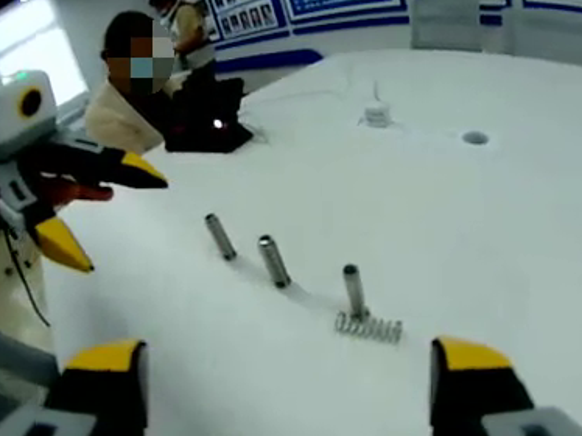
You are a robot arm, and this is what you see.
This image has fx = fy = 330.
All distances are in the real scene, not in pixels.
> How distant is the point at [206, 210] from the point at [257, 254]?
The Euclidean distance from the point at [257, 254] to the point at [206, 210] measures 14.2 cm.
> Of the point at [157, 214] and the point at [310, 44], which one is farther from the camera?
Between the point at [310, 44] and the point at [157, 214], the one lying at greater depth is the point at [310, 44].
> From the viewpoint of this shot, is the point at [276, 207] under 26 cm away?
no
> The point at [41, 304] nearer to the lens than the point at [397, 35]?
yes
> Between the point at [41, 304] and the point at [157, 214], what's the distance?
The Euclidean distance from the point at [41, 304] to the point at [157, 214] measures 195.4 cm.
